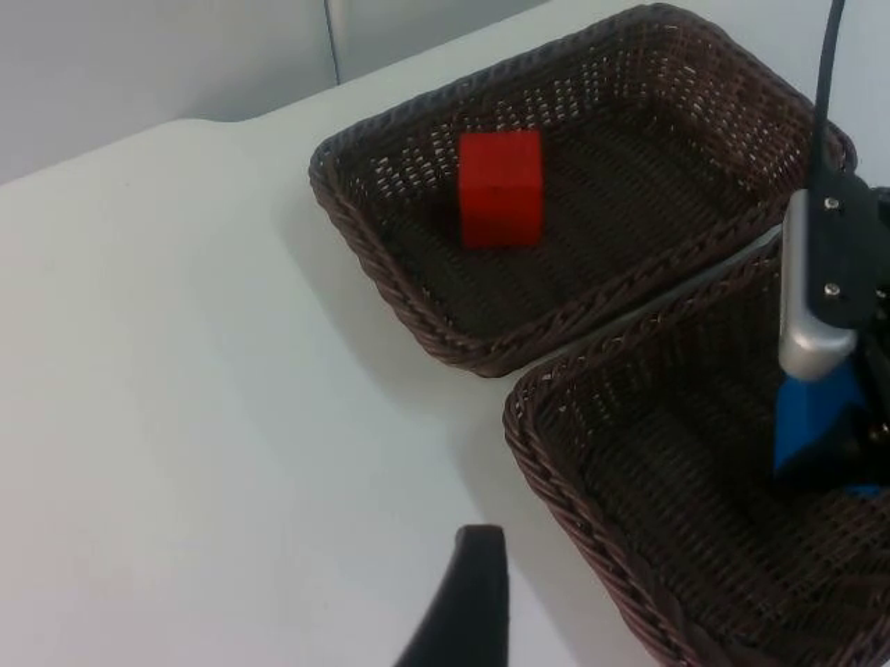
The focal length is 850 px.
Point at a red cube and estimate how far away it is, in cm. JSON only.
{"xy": [502, 170], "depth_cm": 49.8}
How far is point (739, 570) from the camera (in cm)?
42.7
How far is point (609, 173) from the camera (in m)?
0.568
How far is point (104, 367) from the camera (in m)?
0.514
